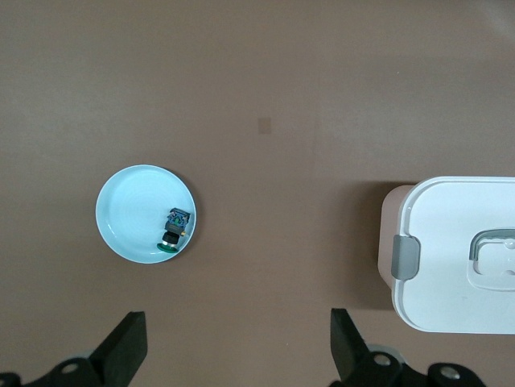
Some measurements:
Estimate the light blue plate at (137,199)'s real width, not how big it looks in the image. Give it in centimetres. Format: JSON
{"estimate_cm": 18.1}
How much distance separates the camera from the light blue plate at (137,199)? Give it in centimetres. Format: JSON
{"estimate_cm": 58.3}
